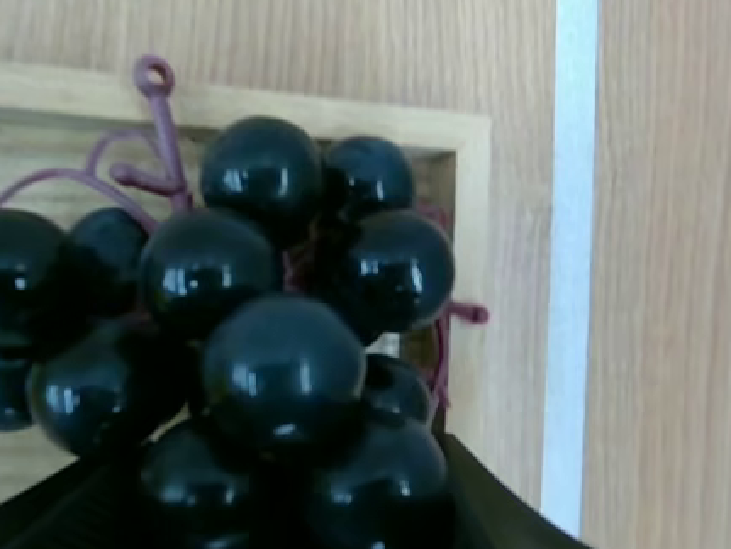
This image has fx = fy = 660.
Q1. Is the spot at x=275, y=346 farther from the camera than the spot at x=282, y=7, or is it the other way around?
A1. The spot at x=282, y=7.

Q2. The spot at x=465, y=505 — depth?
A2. 94 mm.

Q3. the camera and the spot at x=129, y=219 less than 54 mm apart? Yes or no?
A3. No.

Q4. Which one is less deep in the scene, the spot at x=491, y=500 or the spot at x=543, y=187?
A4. The spot at x=491, y=500.

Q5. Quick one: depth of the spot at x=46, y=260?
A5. 86 mm.

